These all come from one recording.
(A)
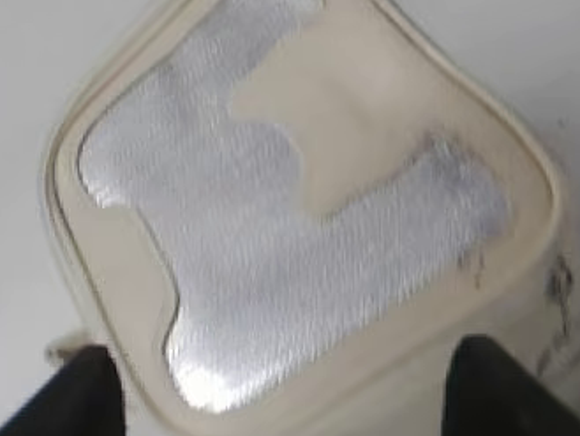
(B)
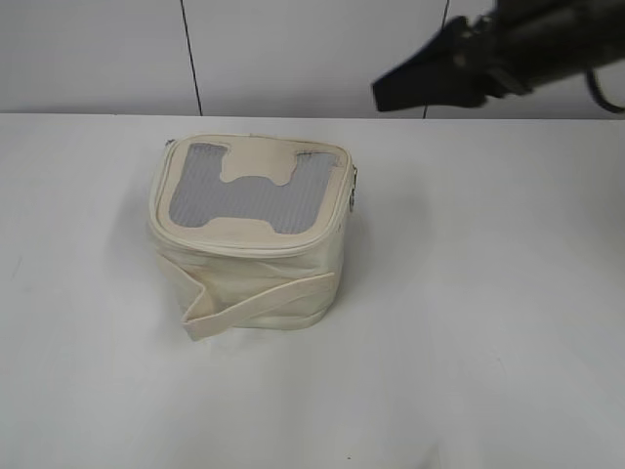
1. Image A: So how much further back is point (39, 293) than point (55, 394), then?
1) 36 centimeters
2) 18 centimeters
1
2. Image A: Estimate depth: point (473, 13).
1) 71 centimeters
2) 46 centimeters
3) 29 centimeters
2
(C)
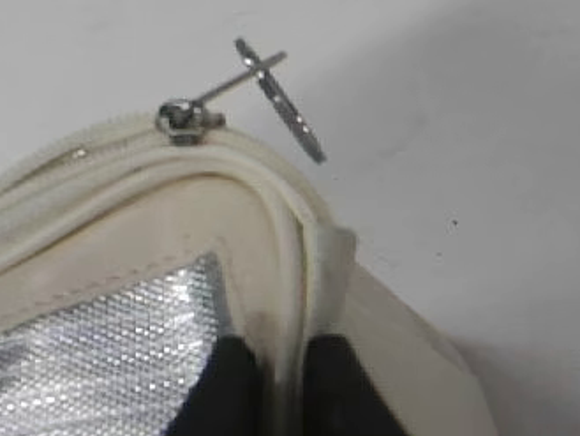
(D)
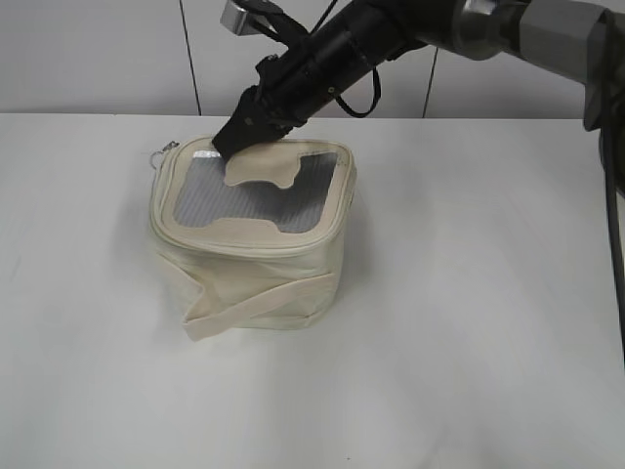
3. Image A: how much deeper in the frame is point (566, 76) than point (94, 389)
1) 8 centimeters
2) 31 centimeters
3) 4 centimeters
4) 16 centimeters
2
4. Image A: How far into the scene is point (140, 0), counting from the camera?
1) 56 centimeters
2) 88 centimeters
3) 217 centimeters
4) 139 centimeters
1
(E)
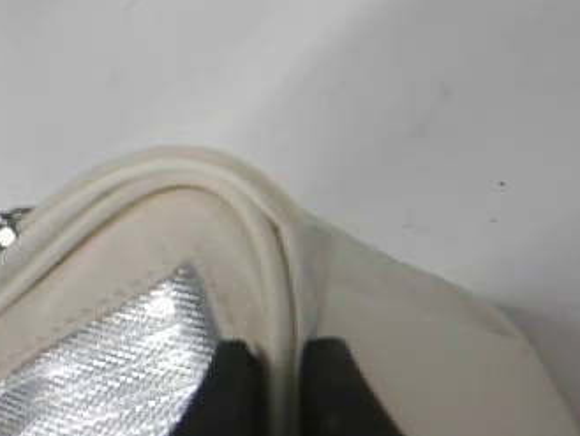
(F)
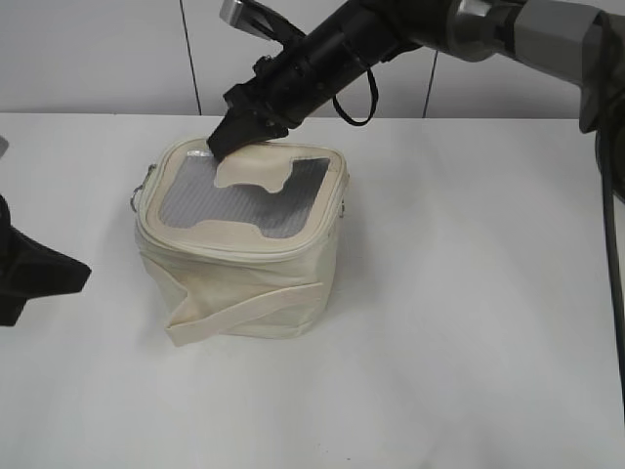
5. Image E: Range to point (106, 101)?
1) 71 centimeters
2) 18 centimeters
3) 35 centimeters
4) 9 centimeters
3
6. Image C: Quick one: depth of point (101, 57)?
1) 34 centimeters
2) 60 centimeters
1
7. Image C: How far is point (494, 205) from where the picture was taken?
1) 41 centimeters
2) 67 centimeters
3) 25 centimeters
3
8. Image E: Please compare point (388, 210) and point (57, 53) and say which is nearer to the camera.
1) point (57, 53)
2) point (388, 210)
2
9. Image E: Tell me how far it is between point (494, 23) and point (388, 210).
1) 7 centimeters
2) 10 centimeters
1
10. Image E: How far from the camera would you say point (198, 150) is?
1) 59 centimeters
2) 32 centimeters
2
